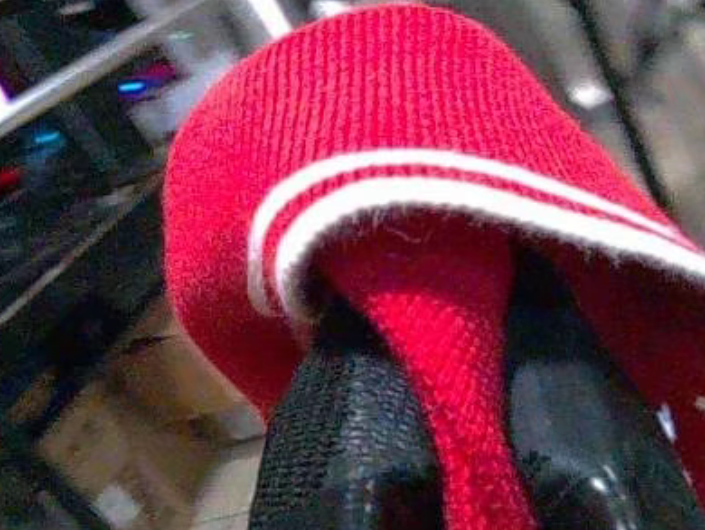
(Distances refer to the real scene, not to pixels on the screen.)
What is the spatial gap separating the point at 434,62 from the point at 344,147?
1.8 centimetres

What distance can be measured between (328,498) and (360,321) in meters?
0.016

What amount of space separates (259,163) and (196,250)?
15 millimetres

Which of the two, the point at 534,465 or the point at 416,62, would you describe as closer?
the point at 534,465

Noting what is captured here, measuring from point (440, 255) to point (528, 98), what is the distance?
0.025 metres

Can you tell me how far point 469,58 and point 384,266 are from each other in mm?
31

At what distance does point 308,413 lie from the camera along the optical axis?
6.3 centimetres

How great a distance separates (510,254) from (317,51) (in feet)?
0.100

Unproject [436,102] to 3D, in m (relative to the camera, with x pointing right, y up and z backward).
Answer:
(0.009, 0.017, -0.074)

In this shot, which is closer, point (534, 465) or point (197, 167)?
point (534, 465)

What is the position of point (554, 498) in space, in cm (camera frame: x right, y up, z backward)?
(1.5, -1.8, -5.6)

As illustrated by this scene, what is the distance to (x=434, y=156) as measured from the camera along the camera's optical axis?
6.7cm

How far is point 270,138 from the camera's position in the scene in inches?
2.94

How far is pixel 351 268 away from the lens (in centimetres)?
6.6

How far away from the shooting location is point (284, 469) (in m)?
0.061

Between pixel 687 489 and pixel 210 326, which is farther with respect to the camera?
pixel 210 326

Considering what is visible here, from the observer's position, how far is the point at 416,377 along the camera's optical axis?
0.201 ft

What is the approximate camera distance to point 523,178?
6.7 centimetres

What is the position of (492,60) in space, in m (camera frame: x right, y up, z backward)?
(0.016, 0.024, -0.084)

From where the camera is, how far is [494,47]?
88 mm

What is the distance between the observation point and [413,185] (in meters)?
0.064
